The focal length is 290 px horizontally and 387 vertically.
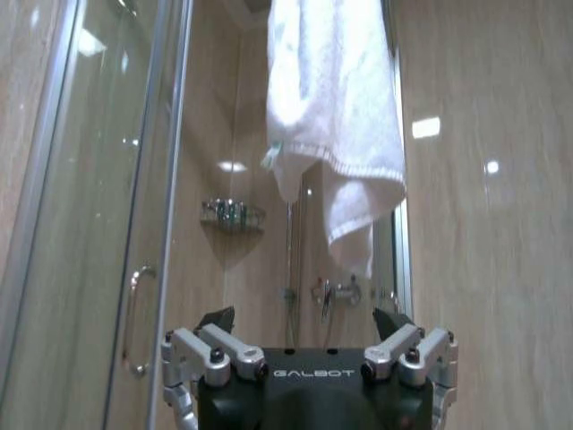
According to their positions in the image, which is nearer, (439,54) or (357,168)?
(357,168)

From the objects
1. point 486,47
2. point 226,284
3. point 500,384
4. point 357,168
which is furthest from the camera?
point 226,284

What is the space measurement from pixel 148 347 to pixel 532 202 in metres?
1.205

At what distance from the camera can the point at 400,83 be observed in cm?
128.3

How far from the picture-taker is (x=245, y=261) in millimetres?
1465

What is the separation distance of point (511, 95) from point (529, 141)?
0.514 feet

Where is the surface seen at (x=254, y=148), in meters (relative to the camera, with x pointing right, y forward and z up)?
(-0.187, 1.554, 0.280)

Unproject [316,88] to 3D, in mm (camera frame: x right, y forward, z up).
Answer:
(49, 544, 182)

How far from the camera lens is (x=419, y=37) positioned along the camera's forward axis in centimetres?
132.1

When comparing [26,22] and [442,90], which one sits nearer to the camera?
[26,22]

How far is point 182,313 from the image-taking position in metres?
1.227

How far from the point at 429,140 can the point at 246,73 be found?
101.5 centimetres

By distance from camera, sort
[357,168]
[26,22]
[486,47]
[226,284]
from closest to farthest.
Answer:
[357,168] → [26,22] → [486,47] → [226,284]

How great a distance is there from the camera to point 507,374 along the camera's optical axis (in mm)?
926

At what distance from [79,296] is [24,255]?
0.489 ft

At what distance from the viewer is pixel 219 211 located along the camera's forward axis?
54.52 inches

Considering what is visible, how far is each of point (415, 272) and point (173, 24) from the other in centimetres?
99.6

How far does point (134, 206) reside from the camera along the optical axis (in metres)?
0.574

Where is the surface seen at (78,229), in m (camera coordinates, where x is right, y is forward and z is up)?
(-0.573, 0.784, -0.024)

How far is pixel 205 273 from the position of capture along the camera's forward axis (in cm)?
137.1

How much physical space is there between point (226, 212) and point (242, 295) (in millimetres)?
312

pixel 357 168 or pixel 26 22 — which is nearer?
pixel 357 168

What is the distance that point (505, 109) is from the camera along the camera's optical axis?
1.095m
